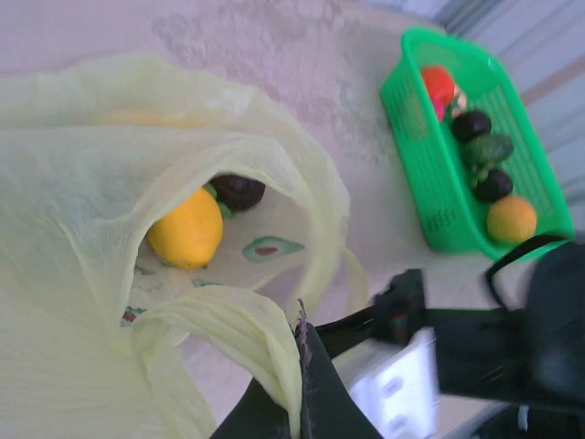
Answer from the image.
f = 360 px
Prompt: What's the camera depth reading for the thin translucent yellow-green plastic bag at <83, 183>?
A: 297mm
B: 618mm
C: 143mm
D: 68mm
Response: A

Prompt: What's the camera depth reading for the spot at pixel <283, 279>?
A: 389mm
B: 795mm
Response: A

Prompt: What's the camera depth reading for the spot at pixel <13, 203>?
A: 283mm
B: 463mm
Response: A

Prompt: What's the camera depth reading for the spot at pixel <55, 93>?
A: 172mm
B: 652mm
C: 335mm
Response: C

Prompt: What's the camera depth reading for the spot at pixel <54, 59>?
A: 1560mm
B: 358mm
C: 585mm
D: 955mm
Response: B

